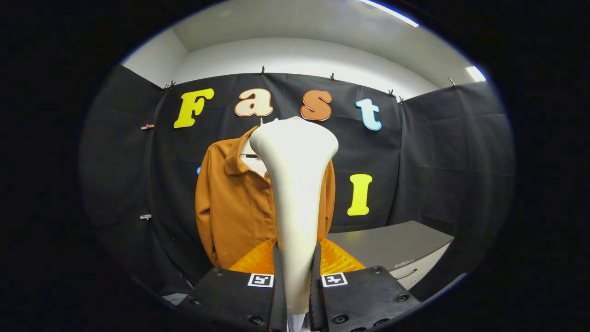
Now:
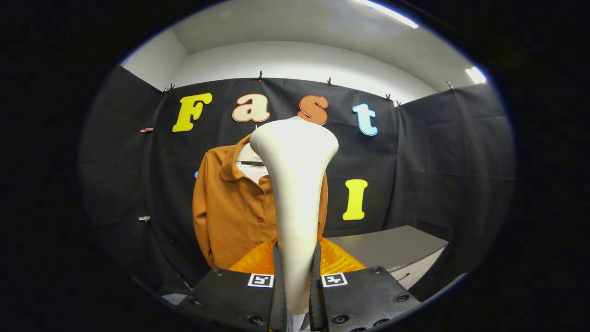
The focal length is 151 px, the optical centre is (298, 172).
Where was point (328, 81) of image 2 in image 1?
[331, 76]
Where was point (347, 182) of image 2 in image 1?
[352, 177]
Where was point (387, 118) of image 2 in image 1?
[390, 113]
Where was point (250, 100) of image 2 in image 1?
[253, 95]
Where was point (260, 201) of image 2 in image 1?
[266, 196]
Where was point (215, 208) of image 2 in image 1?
[219, 204]
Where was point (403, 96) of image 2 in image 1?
[406, 92]
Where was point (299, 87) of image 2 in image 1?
[302, 82]
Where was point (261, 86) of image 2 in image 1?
[264, 81]
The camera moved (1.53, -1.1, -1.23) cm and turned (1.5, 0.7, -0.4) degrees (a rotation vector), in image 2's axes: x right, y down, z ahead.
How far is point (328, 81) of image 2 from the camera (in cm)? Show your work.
In image 1: (331, 76)
Lens distortion: too large to triangulate
Depth by eye ≈ 92.0 cm
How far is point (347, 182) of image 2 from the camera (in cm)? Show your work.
In image 1: (352, 177)
Lens distortion: small
Without the rotation = (352, 177) rotated by (-1.5, -0.7, 0.4) degrees = (350, 181)
Disparity in x = 350 − 347 = 3 px, too small to triangulate
Depth by eye ≈ 92.6 cm
